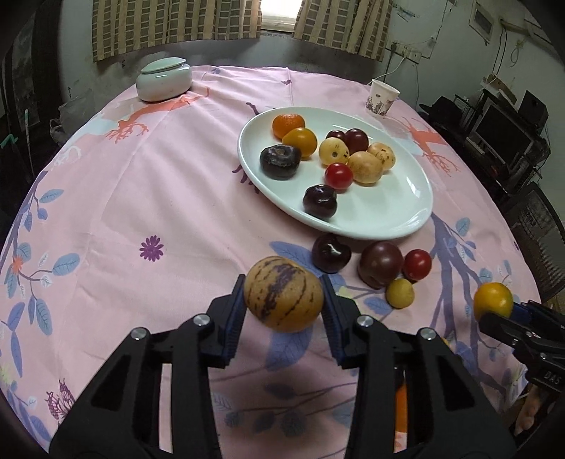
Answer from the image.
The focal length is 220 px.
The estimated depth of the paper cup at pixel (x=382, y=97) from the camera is 39.3 centimeters.
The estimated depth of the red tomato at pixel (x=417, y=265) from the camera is 17.5 centimeters.
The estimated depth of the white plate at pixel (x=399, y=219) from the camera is 22.6 centimeters.
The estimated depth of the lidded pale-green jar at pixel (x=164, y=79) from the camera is 33.4 centimeters.
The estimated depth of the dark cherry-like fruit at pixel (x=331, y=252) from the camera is 17.2 centimeters.
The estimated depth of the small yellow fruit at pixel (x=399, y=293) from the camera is 15.8 centimeters.
